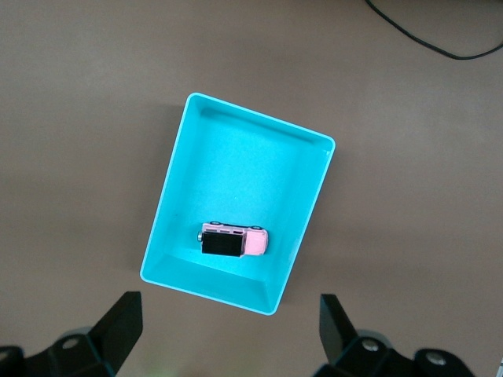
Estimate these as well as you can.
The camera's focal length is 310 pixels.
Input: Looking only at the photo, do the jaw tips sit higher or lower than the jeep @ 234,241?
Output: Lower.
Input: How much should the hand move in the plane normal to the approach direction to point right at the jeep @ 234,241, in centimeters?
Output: Left: 2.0 centimetres and down: 8.0 centimetres.
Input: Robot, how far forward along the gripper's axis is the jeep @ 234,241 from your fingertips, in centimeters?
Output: 38.6 centimetres.
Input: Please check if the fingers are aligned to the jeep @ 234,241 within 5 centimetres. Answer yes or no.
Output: No.
